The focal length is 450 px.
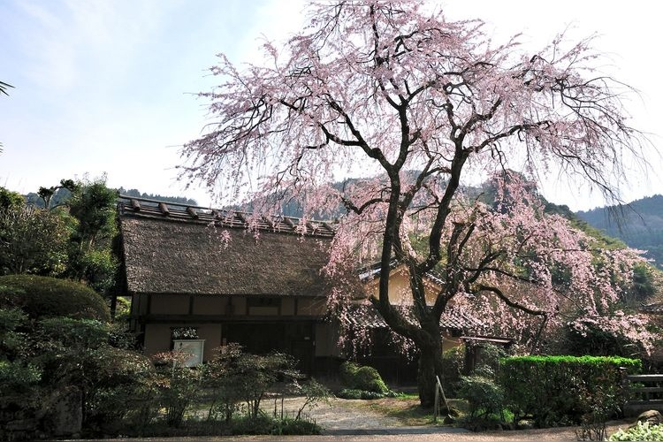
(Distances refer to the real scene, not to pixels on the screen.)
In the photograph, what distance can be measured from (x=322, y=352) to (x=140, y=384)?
28.2 ft

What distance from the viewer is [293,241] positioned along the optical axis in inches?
625

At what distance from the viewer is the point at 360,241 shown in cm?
1191

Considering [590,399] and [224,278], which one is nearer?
[590,399]

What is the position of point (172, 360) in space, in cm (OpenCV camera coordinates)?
(-252, 221, 710)

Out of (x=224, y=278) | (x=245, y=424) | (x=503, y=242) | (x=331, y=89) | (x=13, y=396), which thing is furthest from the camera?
(x=224, y=278)

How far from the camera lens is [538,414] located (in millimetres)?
8148

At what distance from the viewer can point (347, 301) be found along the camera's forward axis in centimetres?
1276

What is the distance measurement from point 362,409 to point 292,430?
3370mm

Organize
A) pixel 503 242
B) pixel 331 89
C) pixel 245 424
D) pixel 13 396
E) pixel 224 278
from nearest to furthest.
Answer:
pixel 13 396 < pixel 245 424 < pixel 331 89 < pixel 503 242 < pixel 224 278

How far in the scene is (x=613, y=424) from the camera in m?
8.06

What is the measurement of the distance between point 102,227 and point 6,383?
1186 centimetres

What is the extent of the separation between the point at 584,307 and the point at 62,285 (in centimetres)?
1102

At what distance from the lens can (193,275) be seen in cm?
1255

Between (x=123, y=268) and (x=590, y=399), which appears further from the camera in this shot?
(x=123, y=268)

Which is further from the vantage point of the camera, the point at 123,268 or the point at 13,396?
the point at 123,268

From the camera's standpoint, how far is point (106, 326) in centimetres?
657

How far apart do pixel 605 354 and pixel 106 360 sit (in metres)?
11.8

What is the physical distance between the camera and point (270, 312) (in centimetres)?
1372

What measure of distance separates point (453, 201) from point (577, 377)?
5.35 m

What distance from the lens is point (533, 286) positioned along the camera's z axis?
1104 centimetres

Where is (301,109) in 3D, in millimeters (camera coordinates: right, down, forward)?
(-606, -2223, 8891)

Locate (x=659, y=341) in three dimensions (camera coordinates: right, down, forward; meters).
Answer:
(8.08, 2.98, 11.04)
